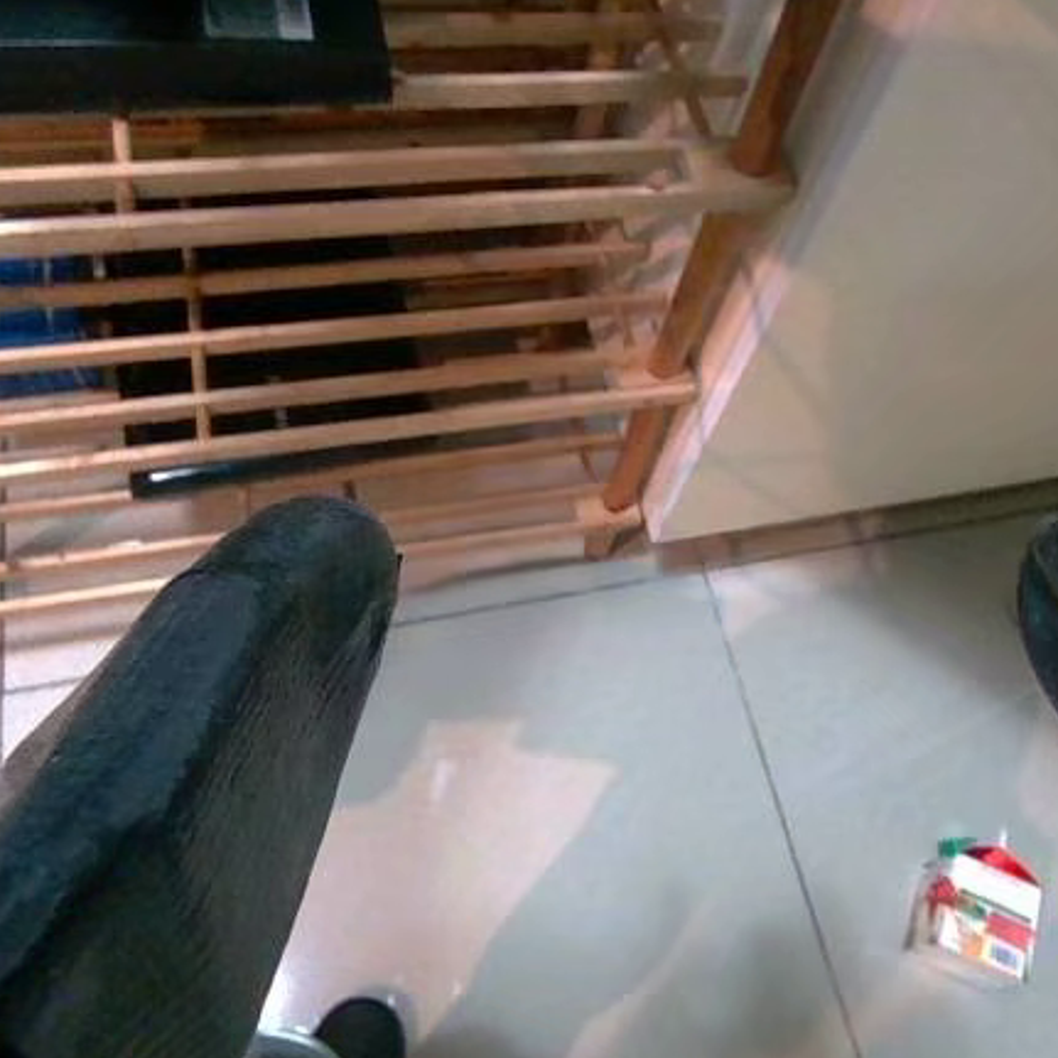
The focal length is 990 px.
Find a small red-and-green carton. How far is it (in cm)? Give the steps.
Location: (973, 907)
Edge pixels: (919, 884), (1040, 916)
Size in pixels = sqrt((1040 - 919)^2 + (916 - 884)^2) = 125 px
True size: about 9.4 cm
Distance from the camera = focal length * true size / size in pixels = 990 * 9.4 / 125 = 74.4 cm
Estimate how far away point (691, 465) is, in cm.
69.7
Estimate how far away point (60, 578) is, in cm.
73.8
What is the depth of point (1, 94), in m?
0.391
